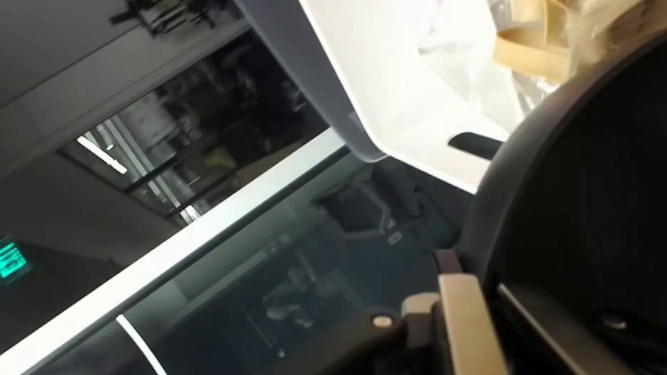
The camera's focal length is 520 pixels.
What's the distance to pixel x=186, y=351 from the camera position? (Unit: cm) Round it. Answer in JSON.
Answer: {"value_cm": 363}
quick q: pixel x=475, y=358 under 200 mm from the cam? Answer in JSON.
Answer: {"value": true}
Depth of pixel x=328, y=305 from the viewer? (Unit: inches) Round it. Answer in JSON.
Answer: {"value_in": 147}
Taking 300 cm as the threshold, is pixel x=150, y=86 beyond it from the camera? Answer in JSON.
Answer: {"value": true}
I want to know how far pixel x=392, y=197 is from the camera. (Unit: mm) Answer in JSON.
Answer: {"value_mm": 3490}
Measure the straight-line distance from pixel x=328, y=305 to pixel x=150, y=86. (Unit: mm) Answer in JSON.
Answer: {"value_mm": 3277}
